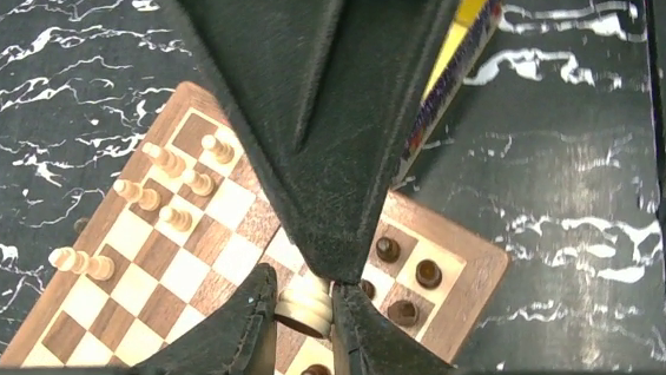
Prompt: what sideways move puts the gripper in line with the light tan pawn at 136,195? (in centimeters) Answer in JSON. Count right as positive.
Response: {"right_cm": -12.5}

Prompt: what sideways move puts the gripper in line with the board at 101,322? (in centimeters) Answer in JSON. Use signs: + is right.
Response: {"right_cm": -15.5}

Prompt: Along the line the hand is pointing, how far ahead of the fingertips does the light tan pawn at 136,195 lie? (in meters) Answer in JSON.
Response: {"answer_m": 0.167}

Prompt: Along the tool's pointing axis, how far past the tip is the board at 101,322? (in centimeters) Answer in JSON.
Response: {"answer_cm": 10.1}

